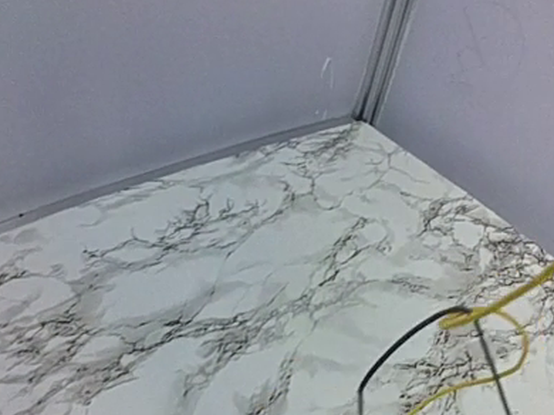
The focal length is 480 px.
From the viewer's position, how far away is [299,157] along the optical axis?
623 mm

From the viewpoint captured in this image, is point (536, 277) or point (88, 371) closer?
point (88, 371)

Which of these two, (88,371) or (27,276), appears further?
(27,276)

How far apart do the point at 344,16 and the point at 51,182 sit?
0.434 metres

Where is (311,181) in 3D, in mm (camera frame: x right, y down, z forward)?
(42, -32, 584)

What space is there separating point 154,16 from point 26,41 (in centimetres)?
13.5

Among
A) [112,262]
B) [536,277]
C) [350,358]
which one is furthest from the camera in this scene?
[536,277]

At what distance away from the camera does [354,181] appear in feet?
1.959

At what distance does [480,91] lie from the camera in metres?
0.614

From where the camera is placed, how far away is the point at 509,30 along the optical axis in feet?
1.810

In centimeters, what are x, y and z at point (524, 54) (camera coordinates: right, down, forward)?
(31.5, -20.5, 54.4)

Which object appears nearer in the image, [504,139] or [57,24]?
[57,24]

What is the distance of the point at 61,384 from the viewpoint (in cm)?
33.2

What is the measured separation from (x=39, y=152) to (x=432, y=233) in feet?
1.463

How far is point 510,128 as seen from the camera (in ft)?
1.944

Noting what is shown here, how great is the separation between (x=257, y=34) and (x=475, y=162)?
35.5cm

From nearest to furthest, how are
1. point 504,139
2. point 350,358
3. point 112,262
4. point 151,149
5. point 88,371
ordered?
point 88,371
point 350,358
point 112,262
point 151,149
point 504,139

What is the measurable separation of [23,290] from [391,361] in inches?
13.20

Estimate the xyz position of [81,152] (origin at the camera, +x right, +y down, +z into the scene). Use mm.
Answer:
(-216, -61, 500)

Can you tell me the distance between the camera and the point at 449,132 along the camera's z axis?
675 millimetres

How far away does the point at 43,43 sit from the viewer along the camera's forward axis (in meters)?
0.404

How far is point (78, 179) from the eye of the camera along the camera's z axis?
51.6cm

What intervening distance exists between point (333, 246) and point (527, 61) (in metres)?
0.355
